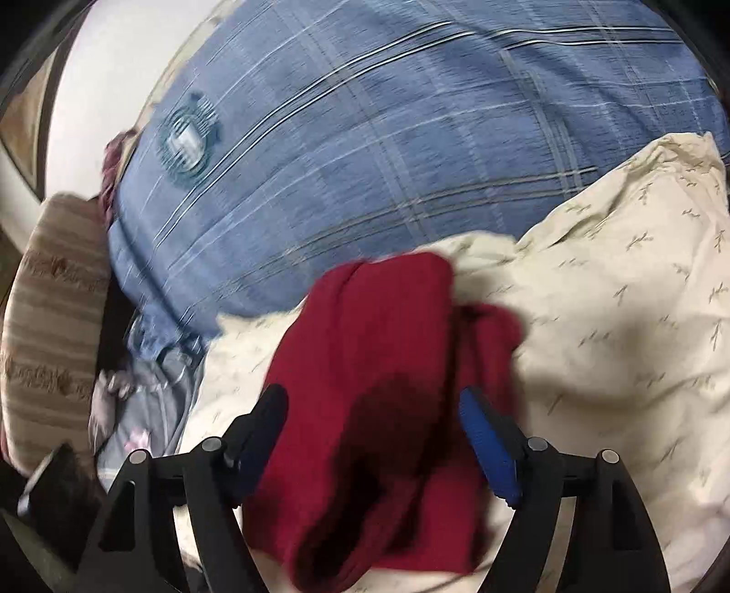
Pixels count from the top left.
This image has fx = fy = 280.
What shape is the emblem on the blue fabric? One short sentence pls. The emblem is round.
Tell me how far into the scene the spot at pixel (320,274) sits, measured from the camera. Close to 13.2 in.
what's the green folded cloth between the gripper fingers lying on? it's dark red, not green; on cream fabric
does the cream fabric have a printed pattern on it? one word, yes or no Yes
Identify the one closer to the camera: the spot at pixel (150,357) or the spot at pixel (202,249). The spot at pixel (202,249) is nearer the lens.
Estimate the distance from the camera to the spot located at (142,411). 17.6 in from the camera.
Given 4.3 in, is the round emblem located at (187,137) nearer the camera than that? Nope
